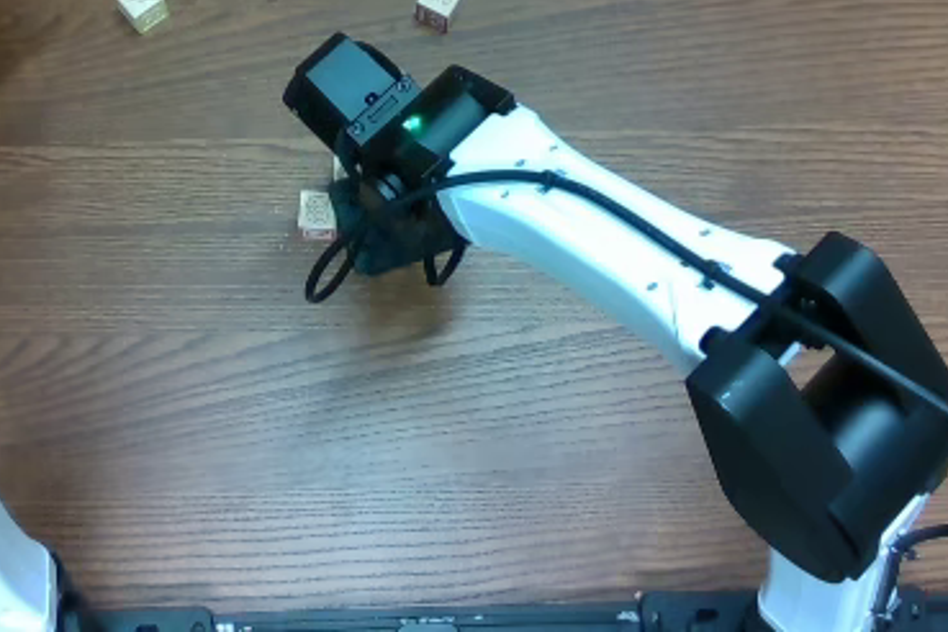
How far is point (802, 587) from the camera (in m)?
0.604
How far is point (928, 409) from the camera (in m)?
0.485
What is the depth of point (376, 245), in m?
0.781
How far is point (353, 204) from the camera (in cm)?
78.6
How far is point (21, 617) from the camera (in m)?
0.647
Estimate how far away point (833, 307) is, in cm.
50.3
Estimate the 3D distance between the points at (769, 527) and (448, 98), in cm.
25.8
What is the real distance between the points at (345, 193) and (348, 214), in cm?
1.4
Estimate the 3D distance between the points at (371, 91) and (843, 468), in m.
0.326
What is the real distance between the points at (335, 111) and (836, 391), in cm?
31.6
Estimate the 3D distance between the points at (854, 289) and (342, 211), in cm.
38.5
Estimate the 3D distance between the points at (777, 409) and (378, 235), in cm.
36.7
